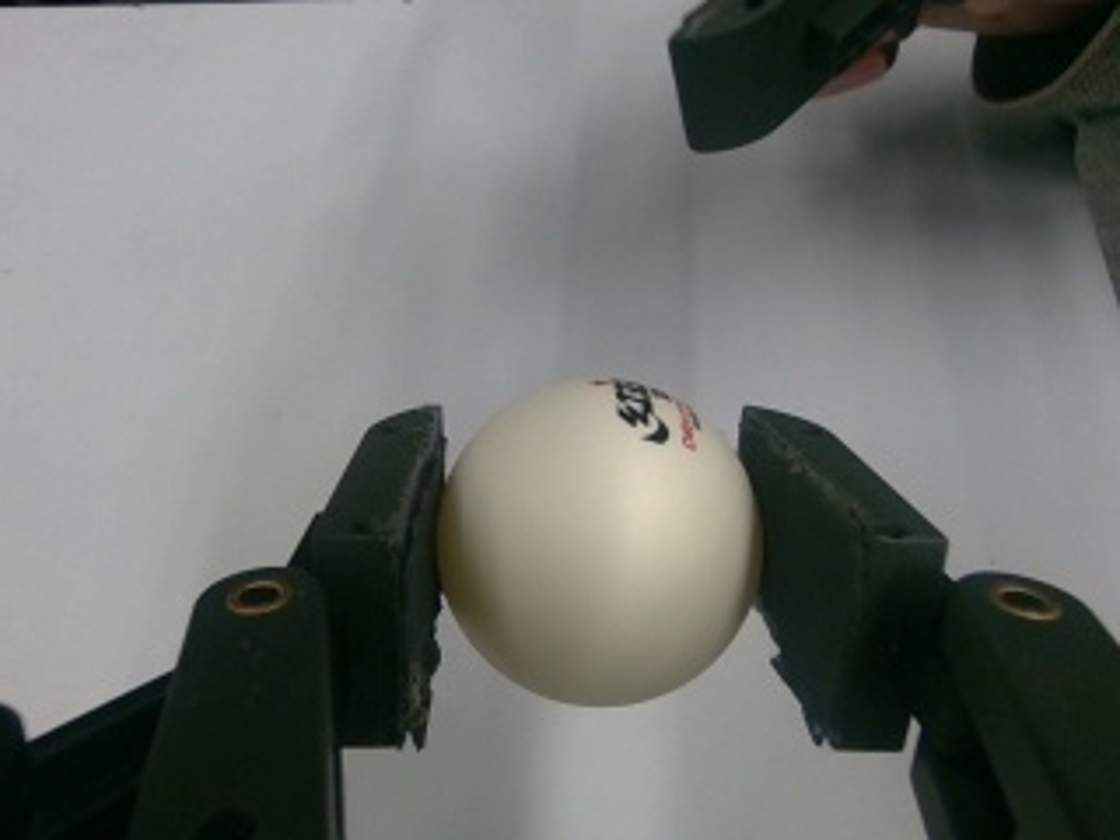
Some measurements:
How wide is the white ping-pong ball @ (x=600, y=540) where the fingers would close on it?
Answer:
approximately 3.2 cm
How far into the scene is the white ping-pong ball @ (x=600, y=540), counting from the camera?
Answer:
approximately 6.8 cm
